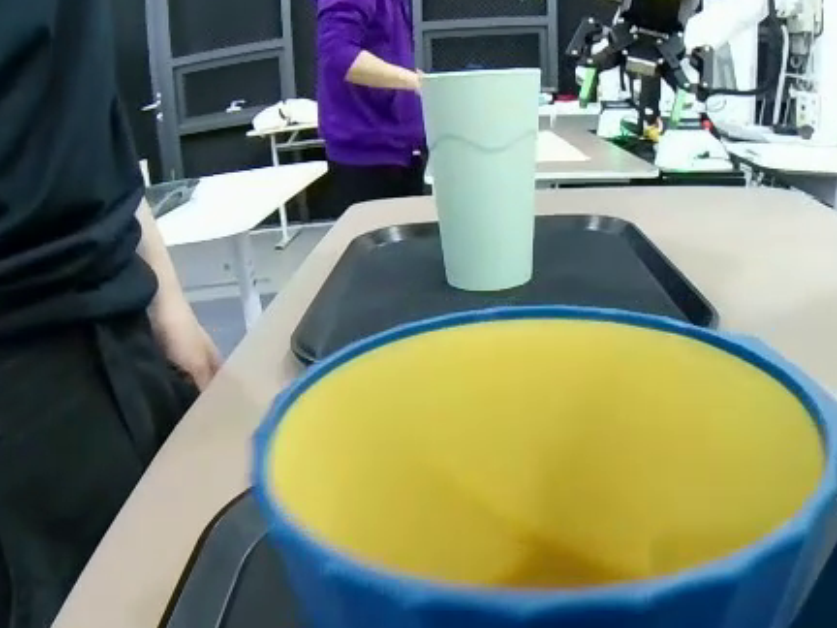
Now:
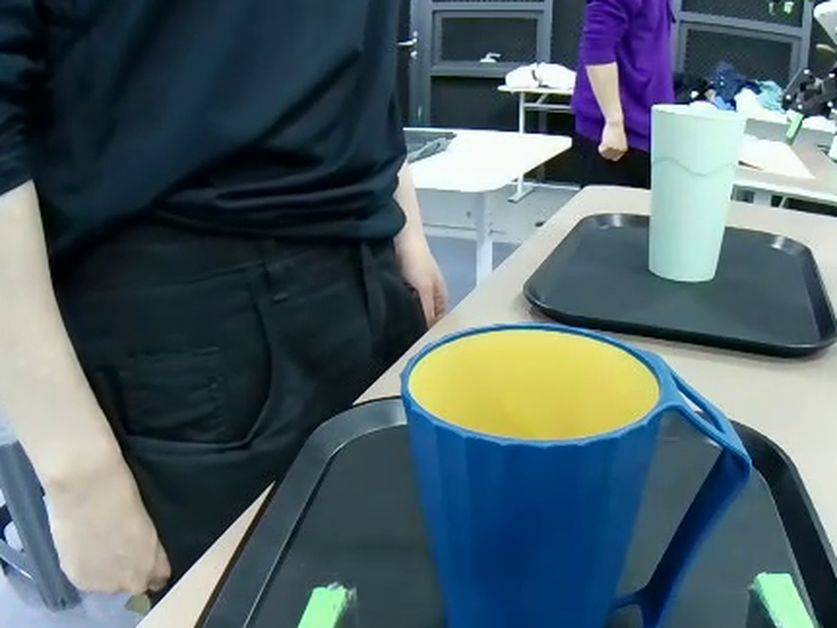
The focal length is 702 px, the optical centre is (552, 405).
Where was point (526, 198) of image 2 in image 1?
[292, 242]
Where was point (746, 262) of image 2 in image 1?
[564, 253]
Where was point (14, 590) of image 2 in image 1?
out of view
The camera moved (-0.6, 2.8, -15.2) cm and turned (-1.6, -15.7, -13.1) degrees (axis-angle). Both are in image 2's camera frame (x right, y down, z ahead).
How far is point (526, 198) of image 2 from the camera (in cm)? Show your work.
Same point in image 1: (292, 242)
Lens distortion: too large to triangulate
Depth ≈ 481.9 cm
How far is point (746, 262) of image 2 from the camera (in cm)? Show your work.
Same point in image 1: (564, 253)
Lens distortion: too large to triangulate
Depth ≈ 70.2 cm
